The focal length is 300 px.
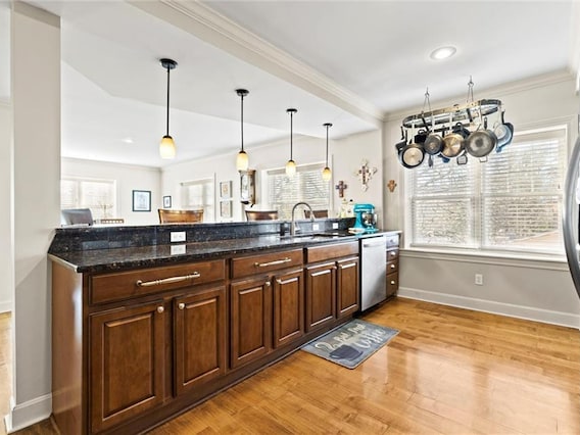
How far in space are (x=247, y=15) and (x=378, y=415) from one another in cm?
271

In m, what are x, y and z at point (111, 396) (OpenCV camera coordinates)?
(-0.85, 0.85, 1.45)

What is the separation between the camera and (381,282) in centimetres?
364

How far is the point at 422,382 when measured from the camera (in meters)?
2.07

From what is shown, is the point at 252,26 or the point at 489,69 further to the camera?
the point at 489,69

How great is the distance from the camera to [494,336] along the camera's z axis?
2.81 meters

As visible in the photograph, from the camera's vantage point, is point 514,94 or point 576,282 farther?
point 514,94

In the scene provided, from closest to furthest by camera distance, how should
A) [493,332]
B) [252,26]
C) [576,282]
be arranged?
1. [576,282]
2. [252,26]
3. [493,332]

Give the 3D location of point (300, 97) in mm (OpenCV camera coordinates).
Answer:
(111, -1218, 3057)

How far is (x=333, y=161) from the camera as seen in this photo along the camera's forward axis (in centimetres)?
485

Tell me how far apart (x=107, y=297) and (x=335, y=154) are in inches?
157

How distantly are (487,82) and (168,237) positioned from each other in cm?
360

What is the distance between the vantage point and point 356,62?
280 centimetres

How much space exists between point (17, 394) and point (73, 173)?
277 inches

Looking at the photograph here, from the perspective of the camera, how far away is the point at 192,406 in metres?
1.83

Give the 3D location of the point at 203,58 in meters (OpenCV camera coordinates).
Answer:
(-0.65, -1.20, 2.29)

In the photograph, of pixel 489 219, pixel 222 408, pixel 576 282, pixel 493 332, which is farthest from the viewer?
pixel 489 219

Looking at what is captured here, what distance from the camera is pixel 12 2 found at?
1.71 m

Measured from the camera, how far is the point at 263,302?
2192 mm

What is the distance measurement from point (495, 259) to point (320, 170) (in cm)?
290

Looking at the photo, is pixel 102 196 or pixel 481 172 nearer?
pixel 481 172

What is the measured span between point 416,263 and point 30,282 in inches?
153

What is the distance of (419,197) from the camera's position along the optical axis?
4.03 metres
